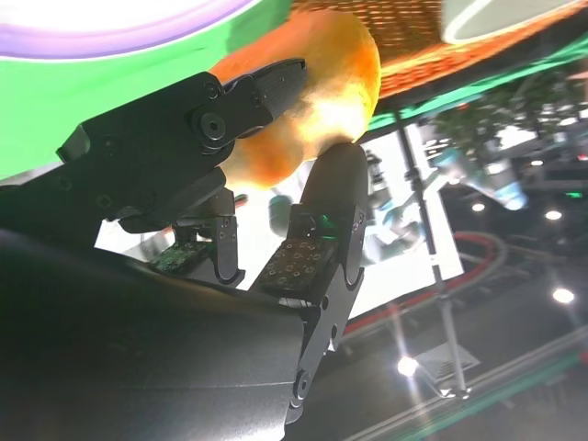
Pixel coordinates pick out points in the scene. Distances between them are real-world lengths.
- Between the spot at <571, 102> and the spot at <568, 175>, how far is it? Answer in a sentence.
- I get 4.3 ft.
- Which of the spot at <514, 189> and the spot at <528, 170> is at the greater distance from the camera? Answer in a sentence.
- The spot at <528, 170> is the more distant one.
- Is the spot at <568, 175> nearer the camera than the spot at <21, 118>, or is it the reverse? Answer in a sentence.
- The spot at <21, 118> is nearer.
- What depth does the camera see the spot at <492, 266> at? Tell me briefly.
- 14.3 ft, roughly.
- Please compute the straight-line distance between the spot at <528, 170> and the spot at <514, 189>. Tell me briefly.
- Close to 14.6 ft.
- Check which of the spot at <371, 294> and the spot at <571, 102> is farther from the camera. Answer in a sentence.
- I think the spot at <571, 102>.
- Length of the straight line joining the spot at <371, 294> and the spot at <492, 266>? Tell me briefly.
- Just about 9.7 ft.
